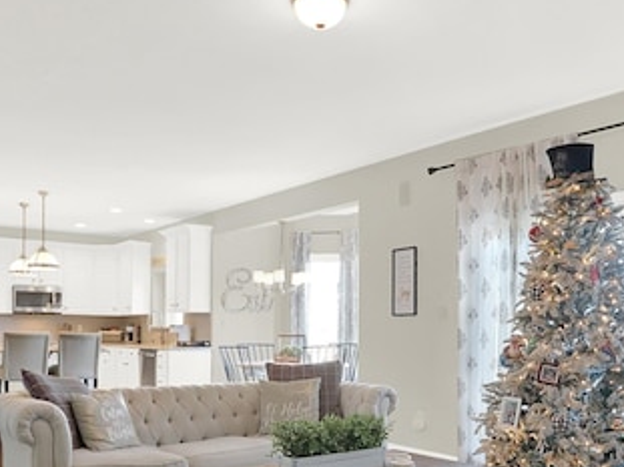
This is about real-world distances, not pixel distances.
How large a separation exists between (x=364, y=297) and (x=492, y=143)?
1960 millimetres

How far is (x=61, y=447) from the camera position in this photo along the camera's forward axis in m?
3.62

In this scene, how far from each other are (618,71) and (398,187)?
241 centimetres

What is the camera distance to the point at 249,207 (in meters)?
8.94

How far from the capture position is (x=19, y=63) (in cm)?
438

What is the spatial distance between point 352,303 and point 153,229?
12.1 feet

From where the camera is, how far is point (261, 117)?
18.1ft

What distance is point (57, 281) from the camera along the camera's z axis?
1126cm

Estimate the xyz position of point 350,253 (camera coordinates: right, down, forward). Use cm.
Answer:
(50, 28, 933)

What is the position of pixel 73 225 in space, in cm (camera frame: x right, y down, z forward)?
(-359, -10, 1089)

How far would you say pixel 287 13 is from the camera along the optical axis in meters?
3.72

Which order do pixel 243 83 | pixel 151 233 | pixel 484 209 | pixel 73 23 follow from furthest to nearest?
pixel 151 233 > pixel 484 209 > pixel 243 83 > pixel 73 23

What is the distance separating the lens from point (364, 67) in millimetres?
4481

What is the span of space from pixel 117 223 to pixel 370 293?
16.9 feet

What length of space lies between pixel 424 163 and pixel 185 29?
299 cm

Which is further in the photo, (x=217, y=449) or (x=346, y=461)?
(x=217, y=449)

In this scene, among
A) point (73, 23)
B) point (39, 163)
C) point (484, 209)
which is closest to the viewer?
point (73, 23)

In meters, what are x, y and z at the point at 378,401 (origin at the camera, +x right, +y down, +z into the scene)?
(0.45, 1.16, 4.82)

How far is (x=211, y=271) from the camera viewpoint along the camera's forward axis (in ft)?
31.9

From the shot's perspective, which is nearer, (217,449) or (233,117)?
(217,449)

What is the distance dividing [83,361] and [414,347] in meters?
3.62

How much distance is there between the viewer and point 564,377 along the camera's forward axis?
155 inches

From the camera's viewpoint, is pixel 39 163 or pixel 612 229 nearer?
pixel 612 229
